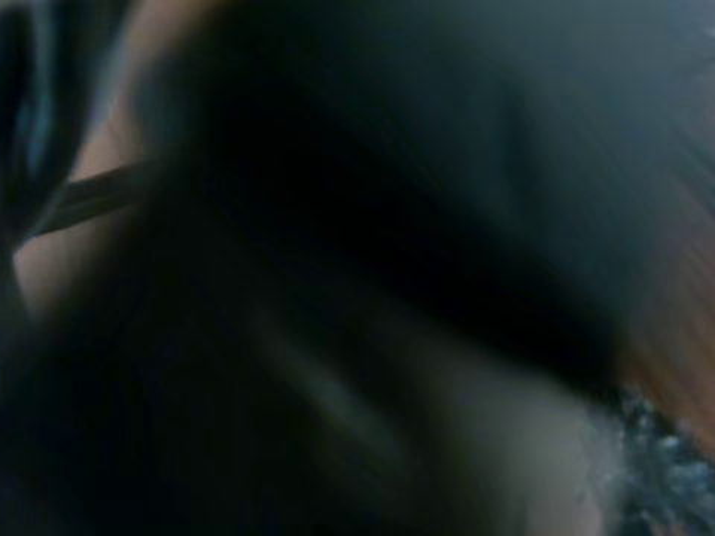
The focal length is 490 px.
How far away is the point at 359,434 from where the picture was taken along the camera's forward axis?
1.041ft

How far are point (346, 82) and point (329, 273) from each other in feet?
0.545

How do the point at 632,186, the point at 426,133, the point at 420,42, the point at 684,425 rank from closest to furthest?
the point at 684,425, the point at 632,186, the point at 426,133, the point at 420,42

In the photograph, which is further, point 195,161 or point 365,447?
point 195,161

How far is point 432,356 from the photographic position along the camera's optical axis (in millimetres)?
316

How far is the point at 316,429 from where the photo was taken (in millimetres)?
325

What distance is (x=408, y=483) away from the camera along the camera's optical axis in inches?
11.93

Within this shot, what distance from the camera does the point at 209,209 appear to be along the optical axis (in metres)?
0.387

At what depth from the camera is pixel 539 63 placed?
36.5cm

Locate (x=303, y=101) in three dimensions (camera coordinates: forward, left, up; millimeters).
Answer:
(399, 44, 137)

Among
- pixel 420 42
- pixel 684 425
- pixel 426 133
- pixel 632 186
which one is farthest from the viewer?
pixel 420 42

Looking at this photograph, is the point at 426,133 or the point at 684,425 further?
the point at 426,133

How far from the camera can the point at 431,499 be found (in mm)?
294

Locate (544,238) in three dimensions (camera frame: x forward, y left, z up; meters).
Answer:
(0.326, -0.128, 0.020)

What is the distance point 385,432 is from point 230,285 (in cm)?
15.2

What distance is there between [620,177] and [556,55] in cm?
11.3

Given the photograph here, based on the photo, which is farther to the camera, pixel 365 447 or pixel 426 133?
pixel 426 133

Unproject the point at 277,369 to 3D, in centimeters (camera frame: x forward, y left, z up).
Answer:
(33.4, 5.4, -7.0)

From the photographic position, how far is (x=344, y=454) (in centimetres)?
31.7

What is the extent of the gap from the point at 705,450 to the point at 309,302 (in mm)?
237

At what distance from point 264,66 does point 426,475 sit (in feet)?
1.155

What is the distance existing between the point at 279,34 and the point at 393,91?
12.6 centimetres

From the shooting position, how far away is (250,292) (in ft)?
1.156
